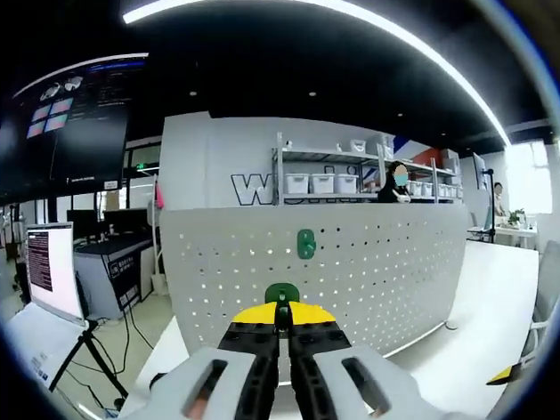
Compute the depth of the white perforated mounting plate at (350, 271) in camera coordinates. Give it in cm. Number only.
27.9
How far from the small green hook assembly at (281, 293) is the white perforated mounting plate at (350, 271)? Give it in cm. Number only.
19.8
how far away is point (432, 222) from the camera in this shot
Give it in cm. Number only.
30.5
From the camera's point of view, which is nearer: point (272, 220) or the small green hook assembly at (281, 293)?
small green hook assembly at (281, 293)
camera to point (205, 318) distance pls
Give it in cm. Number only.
25.1
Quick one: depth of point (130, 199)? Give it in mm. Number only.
2721
